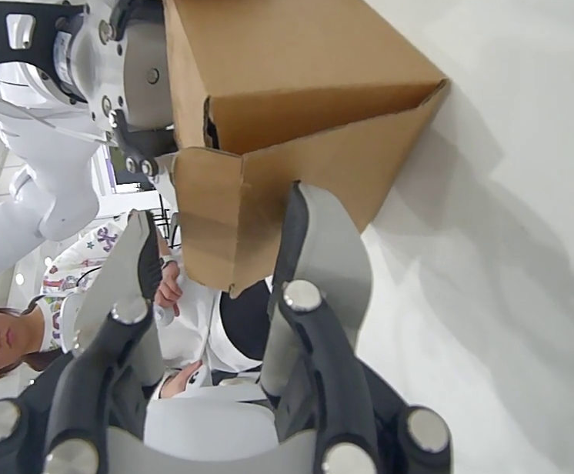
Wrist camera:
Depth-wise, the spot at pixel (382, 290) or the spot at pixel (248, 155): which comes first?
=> The spot at pixel (248, 155).
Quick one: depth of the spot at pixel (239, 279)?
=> 145 mm.
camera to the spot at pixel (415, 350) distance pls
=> 169 mm.
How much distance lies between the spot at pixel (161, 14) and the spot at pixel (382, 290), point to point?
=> 169 mm.
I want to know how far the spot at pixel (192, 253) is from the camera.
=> 138 mm.
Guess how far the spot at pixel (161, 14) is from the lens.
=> 155 mm.
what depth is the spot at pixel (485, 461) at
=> 140 mm.
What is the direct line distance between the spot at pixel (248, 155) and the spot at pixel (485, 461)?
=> 138 mm.
